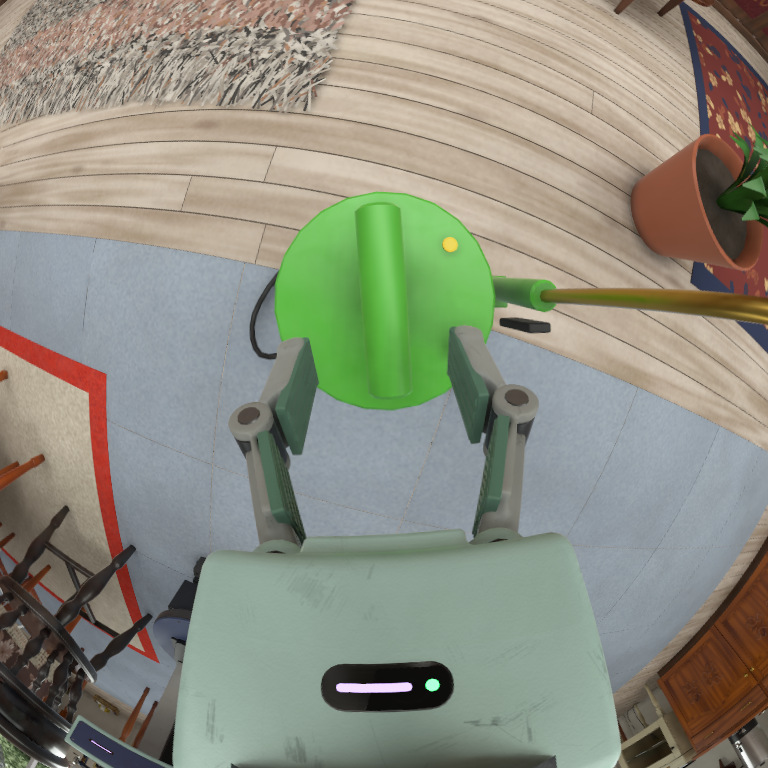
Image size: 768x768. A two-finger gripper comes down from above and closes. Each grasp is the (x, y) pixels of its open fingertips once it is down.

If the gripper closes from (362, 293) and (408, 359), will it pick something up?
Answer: No

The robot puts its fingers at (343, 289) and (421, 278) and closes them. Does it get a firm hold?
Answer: Yes

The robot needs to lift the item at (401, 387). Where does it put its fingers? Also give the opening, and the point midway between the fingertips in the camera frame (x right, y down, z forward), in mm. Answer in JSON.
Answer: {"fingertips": [[343, 304], [424, 298]], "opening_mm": 46, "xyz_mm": [0, -47, 189]}

